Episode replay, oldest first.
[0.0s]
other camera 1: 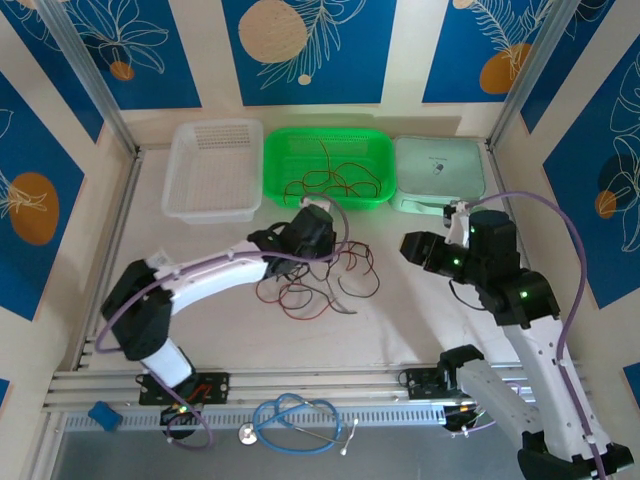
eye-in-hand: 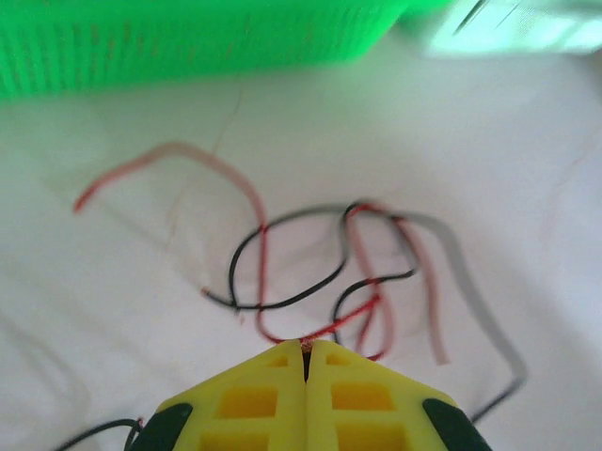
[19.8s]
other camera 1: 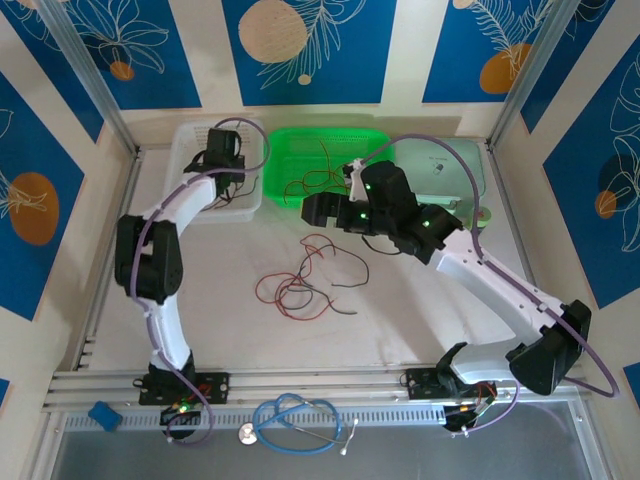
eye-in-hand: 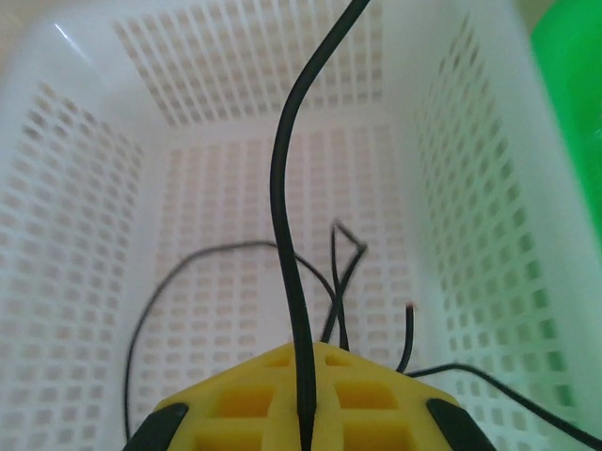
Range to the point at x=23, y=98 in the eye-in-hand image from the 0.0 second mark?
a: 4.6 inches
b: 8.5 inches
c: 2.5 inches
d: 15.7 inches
b
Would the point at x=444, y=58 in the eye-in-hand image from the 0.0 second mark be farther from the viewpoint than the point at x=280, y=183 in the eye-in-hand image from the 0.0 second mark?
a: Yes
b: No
a
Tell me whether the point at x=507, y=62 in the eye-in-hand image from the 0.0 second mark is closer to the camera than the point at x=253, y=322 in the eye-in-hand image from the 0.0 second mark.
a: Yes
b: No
b
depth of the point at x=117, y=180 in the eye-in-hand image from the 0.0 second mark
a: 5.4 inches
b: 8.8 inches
b
